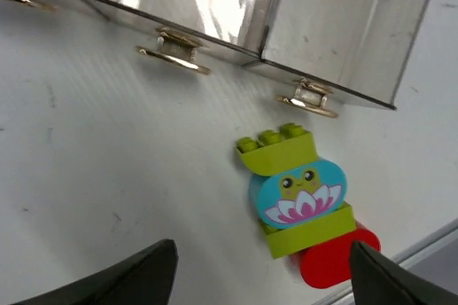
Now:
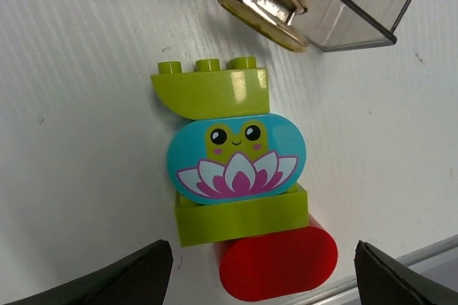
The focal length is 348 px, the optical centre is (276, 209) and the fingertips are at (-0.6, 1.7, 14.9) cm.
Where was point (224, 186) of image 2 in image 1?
[296, 214]
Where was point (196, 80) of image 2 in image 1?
[268, 151]
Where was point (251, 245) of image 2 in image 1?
[319, 249]
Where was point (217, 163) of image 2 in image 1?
[289, 200]
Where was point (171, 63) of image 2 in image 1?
[245, 140]
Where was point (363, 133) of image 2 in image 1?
[383, 152]
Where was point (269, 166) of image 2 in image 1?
[323, 194]
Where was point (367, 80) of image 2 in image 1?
[379, 115]
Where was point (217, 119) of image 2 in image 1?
[285, 172]
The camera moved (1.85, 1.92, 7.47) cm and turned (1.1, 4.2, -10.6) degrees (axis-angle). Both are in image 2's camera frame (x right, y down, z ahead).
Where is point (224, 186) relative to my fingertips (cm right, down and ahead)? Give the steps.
Match in image 1: (296, 214)
Lens distortion: small
With the camera's turn undone = (296, 214) rotated by (-1.1, -4.2, 10.6) degrees = (269, 222)
Parallax in x = 269 − 224 = 45 px
Pixels from centre = 269 − 276 = -7 px
Depth = (focal length × move right − pixels from centre × move ahead) / parallax = (348 × 1.85 − (-7) × 7.47) / 45 = (643.8 − (-52.29)) / 45 = 696.09 / 45 = 15.5 cm
Right of the camera = (x − centre x) × depth / focal length = (224 − 276) × 15.5 / 348 = -2.3 cm
Down from the camera = (y − centre y) × depth / focal length = (186 − 209) × 15.5 / 348 = -1.0 cm
From the fingertips = (right, down, depth) − fingertips = (-2.3, -1.0, 15.5) − (-0.6, 1.7, 14.9) = (-1.7, -2.7, 0.6) cm
Is that point where the fingertips would close? no
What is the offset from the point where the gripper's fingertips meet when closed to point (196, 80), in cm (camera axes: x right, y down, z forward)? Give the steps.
Match in image 1: (268, 151)
Lens distortion: small
With the camera's turn undone = (268, 151) rotated by (-1.1, -4.2, 10.6) degrees = (253, 155)
Parallax in y = 155 − 80 = 75 px
Pixels from centre = 155 − 209 = -54 px
Depth = (focal length × move down − pixels from centre × move ahead) / parallax = (348 × 1.92 − (-54) × 7.47) / 75 = (668.16 − (-403.38)) / 75 = 1071.54 / 75 = 14.3 cm
Right of the camera = (x − centre x) × depth / focal length = (196 − 276) × 14.3 / 348 = -3.3 cm
Down from the camera = (y − centre y) × depth / focal length = (80 − 209) × 14.3 / 348 = -5.3 cm
From the fingertips = (right, down, depth) − fingertips = (-3.3, -5.3, 14.3) − (-0.6, 1.7, 14.9) = (-2.7, -7.0, -0.6) cm
Is that point where the fingertips would close? no
